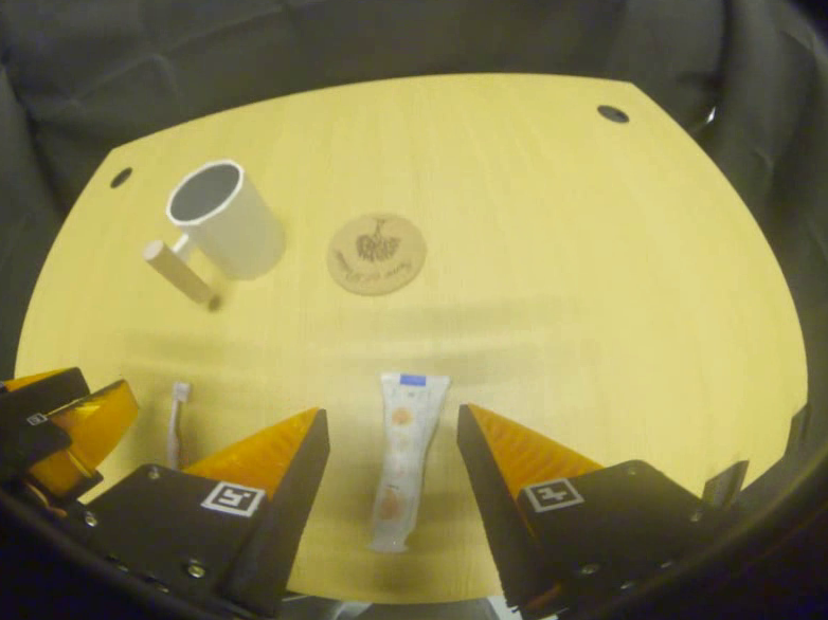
To narrow the gap between the cup and the white toothpaste tube by nudging only the white toothpaste tube, which side of the white toothpaste tube do you touch, left or right, in the camera's view?
right
If a sheet were pulled sideways across the picture so it covered the white toothpaste tube before the cup, which side would it come from, right or left?
right
